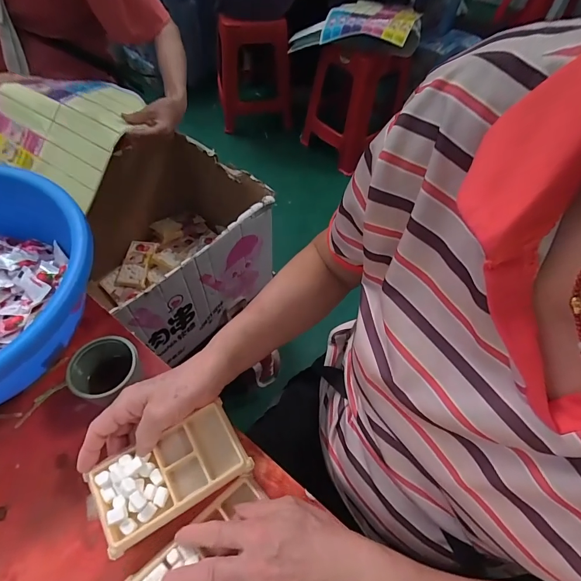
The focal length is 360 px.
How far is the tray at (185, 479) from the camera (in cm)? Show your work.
Edges: (99, 518), (233, 429)
Real size ≈ 15.3 cm
Apparent size = √((233 − 99)² + (518 − 429)²) = 161 px
Depth = focal length × real size / apparent size = 360 × 15.3 / 161 = 34.2 cm
